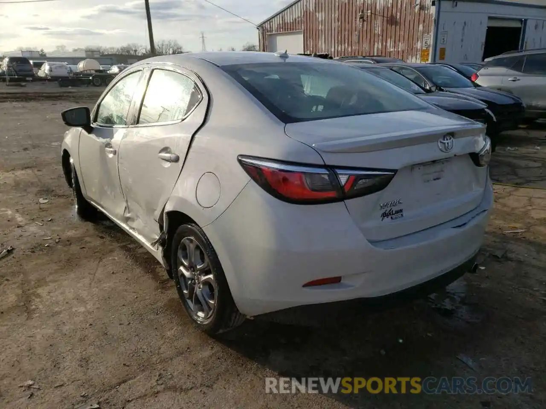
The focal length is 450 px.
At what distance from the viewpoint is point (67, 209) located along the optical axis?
5.42 metres

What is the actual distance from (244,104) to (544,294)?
8.27ft

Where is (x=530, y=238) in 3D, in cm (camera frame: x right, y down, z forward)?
(239, 31, 418)

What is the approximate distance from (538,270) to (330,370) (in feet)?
6.94

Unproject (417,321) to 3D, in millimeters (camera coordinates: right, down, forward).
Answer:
(935, 761, 2920)

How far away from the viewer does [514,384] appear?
7.74 feet

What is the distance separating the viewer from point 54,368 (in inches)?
101

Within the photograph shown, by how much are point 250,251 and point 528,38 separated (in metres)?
27.0

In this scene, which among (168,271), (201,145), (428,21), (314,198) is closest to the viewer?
(314,198)

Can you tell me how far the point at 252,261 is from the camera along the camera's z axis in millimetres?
2174

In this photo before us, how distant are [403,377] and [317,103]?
5.28ft

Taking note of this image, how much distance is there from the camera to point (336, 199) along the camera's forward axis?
6.67ft

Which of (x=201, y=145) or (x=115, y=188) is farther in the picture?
(x=115, y=188)

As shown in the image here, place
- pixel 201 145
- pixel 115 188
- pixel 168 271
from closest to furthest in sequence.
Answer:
pixel 201 145 → pixel 168 271 → pixel 115 188

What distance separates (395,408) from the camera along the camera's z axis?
7.23 feet

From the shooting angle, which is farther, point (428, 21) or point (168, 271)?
point (428, 21)

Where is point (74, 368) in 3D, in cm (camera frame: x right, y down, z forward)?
(-112, 93, 255)

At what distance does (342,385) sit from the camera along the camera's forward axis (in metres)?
2.38

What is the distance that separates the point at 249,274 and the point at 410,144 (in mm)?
1011

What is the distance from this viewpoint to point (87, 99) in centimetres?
2139

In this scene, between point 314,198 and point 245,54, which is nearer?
point 314,198

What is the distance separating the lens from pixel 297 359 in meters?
2.59

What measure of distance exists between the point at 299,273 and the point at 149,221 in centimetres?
148
